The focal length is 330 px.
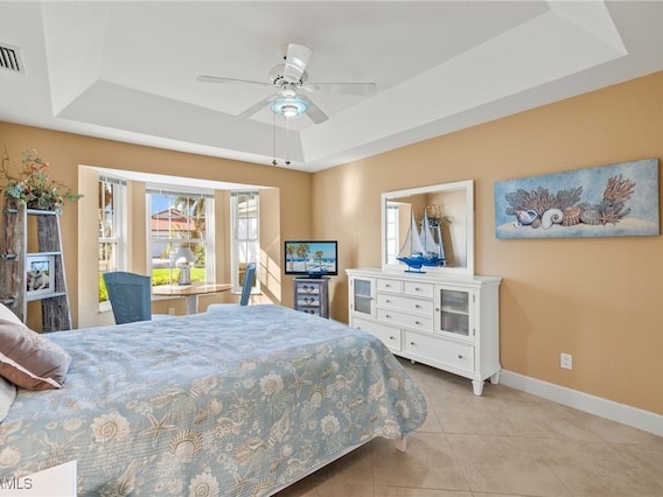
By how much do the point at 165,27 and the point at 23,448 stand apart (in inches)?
95.3

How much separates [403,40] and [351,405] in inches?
98.0

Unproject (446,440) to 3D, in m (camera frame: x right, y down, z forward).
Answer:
(0.77, 1.30, 2.26)

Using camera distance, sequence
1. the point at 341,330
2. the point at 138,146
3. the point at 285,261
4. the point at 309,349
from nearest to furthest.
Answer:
the point at 309,349, the point at 341,330, the point at 138,146, the point at 285,261

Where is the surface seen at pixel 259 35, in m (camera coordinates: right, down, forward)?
(-0.50, -1.48, 2.30)

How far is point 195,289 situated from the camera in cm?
393

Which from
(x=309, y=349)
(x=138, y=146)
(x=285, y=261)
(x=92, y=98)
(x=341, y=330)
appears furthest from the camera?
(x=285, y=261)

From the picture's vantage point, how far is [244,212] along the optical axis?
5.26 metres

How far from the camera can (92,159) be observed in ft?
11.5

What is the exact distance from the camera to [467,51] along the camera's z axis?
2.61 m

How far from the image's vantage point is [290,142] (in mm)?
4462

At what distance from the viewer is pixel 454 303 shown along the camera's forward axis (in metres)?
3.09

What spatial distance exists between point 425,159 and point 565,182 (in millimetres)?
1441

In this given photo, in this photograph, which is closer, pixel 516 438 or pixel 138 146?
pixel 516 438

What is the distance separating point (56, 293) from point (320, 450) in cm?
283

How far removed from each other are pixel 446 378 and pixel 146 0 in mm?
3782

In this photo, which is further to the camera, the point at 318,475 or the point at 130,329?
the point at 130,329

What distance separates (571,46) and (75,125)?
164 inches

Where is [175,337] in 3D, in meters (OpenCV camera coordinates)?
(-0.98, 0.56, 2.07)

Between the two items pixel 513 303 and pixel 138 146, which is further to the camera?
pixel 138 146

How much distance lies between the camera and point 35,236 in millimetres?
3180

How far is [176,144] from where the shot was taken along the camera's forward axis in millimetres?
3757

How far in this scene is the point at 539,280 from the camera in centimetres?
291
